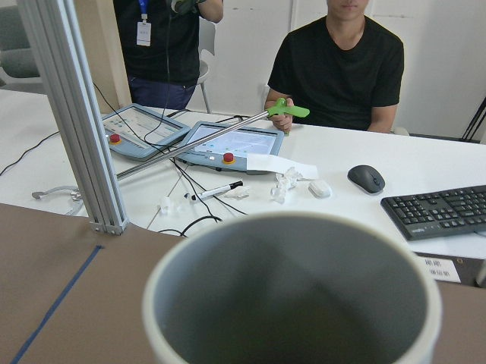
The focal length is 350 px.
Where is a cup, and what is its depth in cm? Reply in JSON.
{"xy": [282, 287], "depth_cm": 14.5}
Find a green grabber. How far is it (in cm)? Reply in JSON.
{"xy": [281, 108], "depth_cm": 112.0}
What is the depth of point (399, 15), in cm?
203.7
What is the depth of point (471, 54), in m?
2.08
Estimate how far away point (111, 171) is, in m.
0.58
